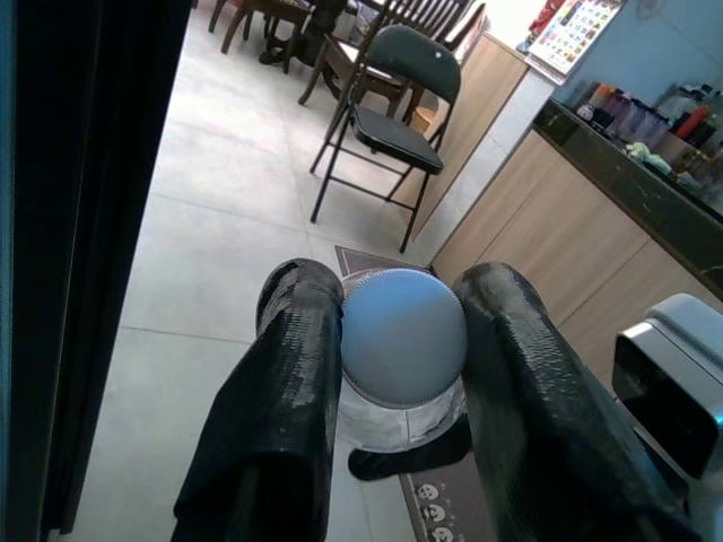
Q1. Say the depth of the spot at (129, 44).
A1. 259 mm

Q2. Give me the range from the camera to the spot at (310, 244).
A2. 1529 mm

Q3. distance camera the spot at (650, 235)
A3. 1052 mm

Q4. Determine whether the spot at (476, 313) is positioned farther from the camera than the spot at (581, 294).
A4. nope

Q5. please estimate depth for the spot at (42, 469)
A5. 464 mm

